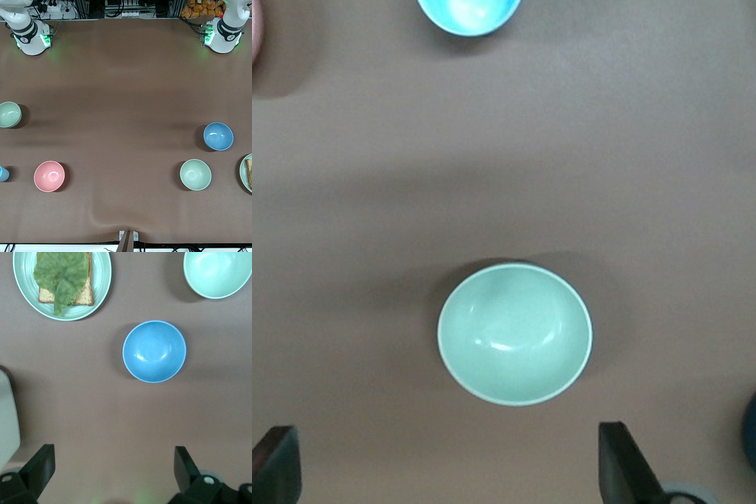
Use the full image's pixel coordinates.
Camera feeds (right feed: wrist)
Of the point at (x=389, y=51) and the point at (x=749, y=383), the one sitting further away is the point at (x=749, y=383).
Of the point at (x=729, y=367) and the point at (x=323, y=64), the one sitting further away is the point at (x=729, y=367).
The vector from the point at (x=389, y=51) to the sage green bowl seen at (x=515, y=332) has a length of 27.9 cm.
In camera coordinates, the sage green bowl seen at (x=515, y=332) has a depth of 49.3 cm.
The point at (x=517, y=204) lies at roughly 46.4 cm from the camera.
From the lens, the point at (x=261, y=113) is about 44.8 cm away.
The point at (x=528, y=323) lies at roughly 49.0 cm from the camera.
